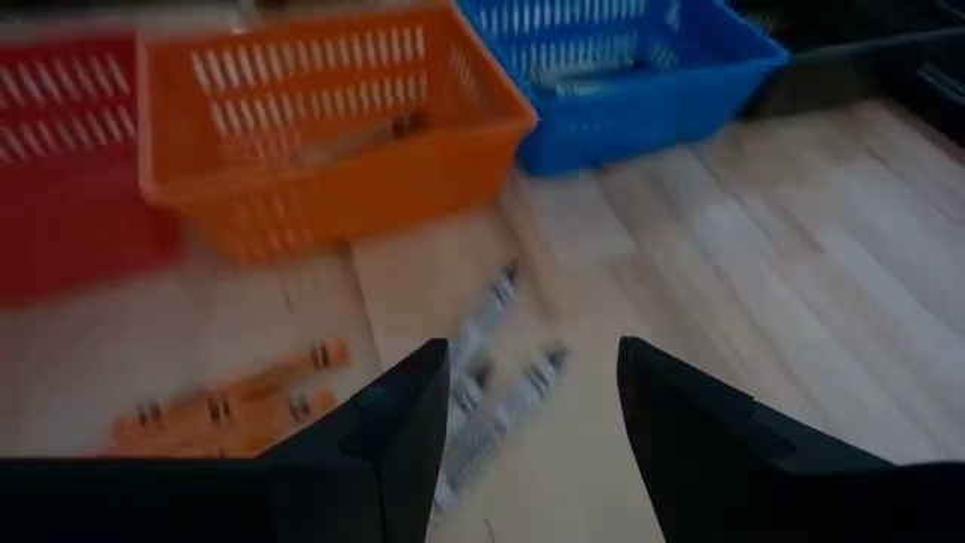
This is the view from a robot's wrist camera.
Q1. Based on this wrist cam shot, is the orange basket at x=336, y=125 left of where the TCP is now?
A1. yes

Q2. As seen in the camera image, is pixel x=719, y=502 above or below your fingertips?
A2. below

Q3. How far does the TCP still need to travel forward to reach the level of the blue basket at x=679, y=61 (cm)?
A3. 24.9 cm

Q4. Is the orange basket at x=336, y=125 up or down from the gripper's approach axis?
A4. up

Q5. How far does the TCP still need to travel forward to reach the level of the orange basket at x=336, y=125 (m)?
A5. 0.195 m

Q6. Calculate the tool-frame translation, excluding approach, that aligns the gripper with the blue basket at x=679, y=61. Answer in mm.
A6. right by 114 mm, then up by 74 mm

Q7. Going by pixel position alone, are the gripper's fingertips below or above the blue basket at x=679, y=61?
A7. below

